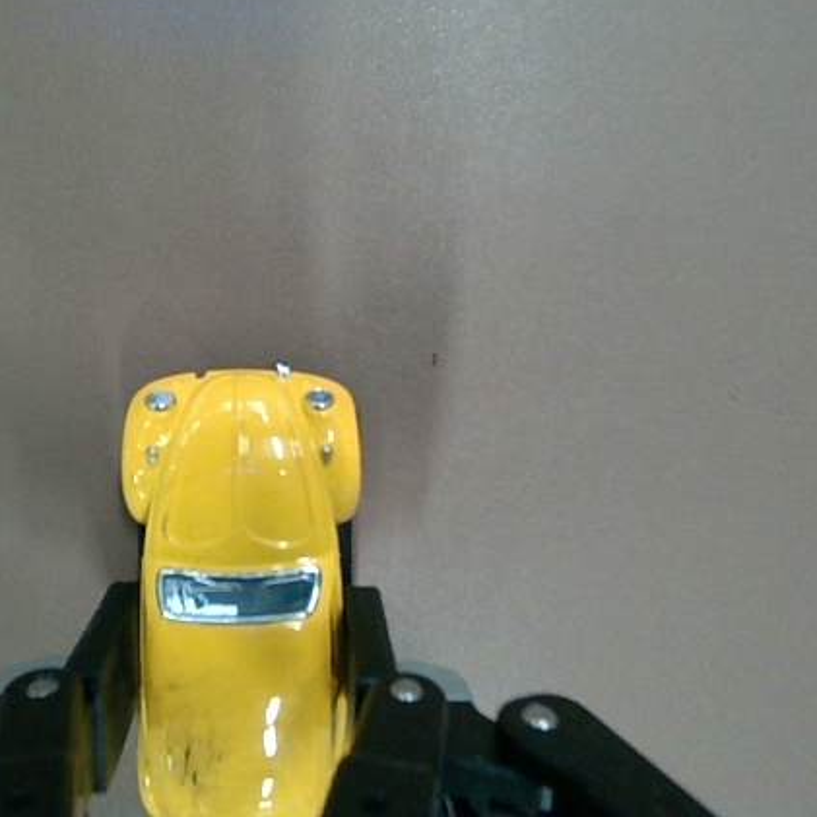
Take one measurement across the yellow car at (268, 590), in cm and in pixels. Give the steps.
True size ~ 3.6 cm
Endpoints: (142, 590), (342, 590)
Size in the image = 342 - 142 = 200 px
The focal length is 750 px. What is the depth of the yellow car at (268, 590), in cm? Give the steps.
Distance from the camera = focal length * true size / size in the image = 750 * 3.6 / 200 = 13.5 cm
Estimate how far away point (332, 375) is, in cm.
16.2
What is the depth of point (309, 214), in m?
0.157
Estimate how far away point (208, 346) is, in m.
0.160
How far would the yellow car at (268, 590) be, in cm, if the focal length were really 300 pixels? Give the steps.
Distance from the camera = focal length * true size / size in the image = 300 * 3.6 / 200 = 5.4 cm
